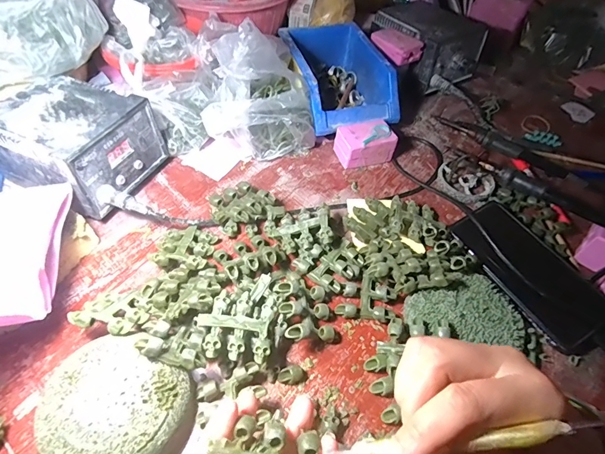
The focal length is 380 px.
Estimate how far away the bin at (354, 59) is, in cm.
55.2
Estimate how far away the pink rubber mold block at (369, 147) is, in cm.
49.5
